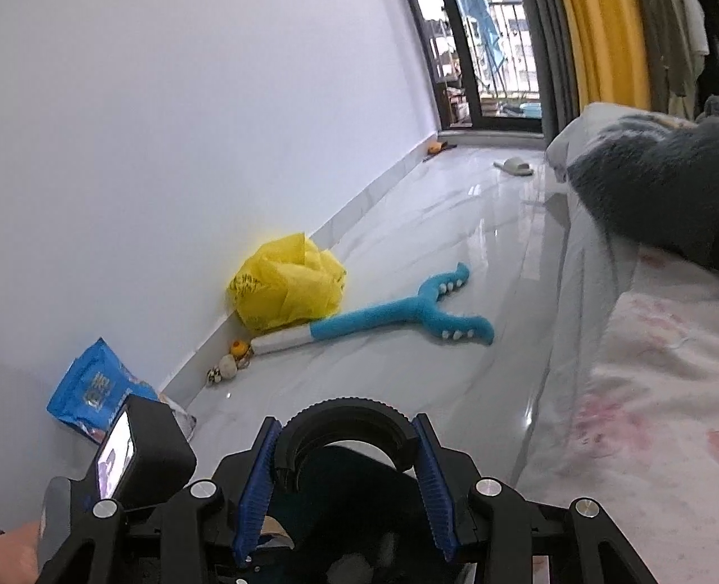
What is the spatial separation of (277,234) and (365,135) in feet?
2.178

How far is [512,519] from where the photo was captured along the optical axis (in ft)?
0.189

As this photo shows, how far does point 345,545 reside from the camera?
0.454 meters

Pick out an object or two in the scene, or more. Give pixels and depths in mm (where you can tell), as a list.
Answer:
- balcony door [482, 39]
- blue plush toy [403, 314]: 868 mm

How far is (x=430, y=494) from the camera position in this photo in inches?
3.13

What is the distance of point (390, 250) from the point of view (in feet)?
3.874

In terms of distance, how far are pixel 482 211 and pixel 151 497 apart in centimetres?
133.1

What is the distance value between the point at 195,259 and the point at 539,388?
0.886 meters

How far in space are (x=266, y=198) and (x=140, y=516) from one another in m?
1.051

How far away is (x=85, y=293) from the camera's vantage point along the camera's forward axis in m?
0.599

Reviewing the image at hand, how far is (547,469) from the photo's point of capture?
199 mm

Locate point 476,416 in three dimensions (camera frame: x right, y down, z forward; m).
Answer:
(0.234, 0.239, 0.623)

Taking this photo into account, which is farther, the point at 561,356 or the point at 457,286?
the point at 457,286

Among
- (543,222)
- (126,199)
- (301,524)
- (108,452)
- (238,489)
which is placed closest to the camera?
(238,489)

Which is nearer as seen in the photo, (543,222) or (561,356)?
(561,356)

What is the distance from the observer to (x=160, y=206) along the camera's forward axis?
2.419ft

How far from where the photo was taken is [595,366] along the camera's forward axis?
0.630ft

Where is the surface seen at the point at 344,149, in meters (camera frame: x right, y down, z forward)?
(-0.056, -0.573, 1.308)
